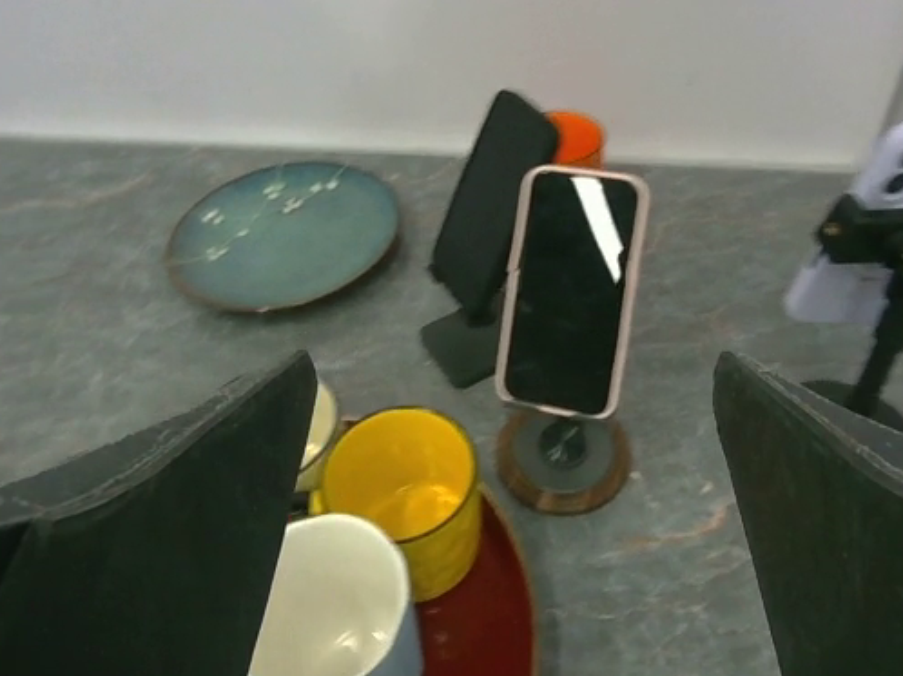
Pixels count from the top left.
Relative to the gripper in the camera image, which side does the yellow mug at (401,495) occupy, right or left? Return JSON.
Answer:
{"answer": "left"}
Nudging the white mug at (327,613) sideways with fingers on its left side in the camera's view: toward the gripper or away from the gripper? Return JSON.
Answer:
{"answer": "toward the gripper"}
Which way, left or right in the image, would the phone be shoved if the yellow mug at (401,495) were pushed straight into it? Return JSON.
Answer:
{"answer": "right"}
